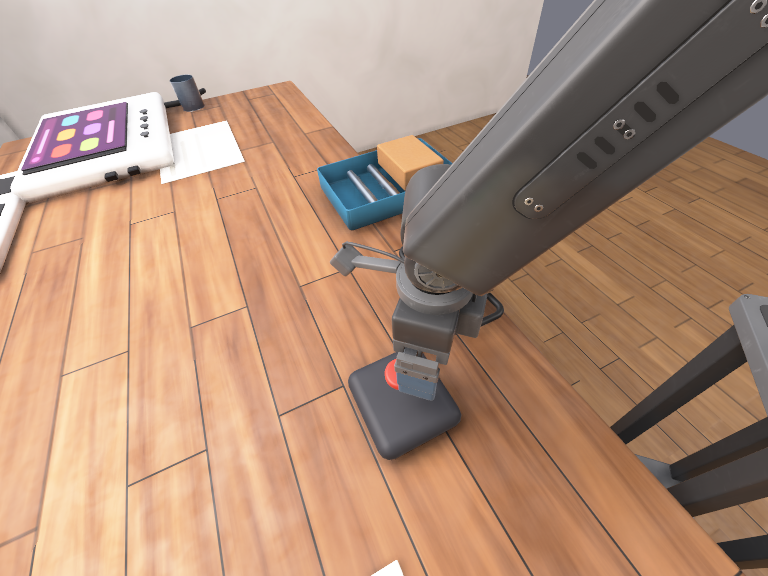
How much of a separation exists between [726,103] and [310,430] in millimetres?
449

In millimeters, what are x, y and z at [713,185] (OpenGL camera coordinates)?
(1890, 588, -2003)

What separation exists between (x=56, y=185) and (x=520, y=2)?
273.7 cm

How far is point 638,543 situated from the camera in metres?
0.345

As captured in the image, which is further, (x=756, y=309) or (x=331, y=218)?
(x=331, y=218)

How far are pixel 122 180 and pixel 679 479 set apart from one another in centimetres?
136.1

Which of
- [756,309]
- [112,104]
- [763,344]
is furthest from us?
[112,104]

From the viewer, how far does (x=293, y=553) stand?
35.4cm

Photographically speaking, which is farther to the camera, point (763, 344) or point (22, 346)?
point (22, 346)

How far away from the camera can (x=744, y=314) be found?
0.365 meters

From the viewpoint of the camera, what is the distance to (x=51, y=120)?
981 millimetres

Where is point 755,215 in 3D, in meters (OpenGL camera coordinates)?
(1.931, 0.377, -1.815)

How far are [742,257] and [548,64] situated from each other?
2.183m

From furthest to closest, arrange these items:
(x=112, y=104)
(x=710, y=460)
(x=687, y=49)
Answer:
(x=112, y=104), (x=710, y=460), (x=687, y=49)

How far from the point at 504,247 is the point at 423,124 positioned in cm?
265.6

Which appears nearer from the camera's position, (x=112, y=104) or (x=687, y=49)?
(x=687, y=49)

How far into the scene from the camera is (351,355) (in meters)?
0.502

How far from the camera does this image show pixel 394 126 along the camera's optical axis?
8.097ft

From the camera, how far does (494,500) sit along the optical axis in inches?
14.78

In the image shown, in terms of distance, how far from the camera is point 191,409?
0.461 metres

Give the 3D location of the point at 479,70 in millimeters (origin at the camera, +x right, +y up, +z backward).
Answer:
(675, 1538, -2469)

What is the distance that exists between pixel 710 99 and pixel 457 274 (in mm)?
127

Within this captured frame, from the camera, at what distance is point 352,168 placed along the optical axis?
2.602 ft
